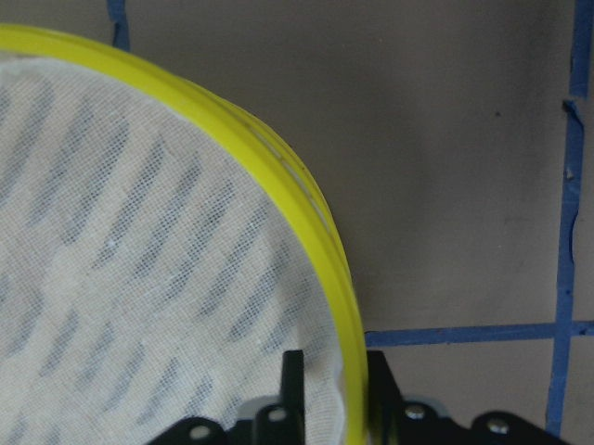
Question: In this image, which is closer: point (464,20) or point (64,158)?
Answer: Point (64,158)

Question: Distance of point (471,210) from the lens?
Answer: About 24.1 centimeters

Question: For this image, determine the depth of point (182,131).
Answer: About 17.0 centimeters

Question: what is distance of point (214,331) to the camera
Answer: About 18.9 centimeters

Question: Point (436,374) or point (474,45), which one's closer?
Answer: Point (474,45)

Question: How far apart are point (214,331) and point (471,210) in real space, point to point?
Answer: About 15.3 centimeters

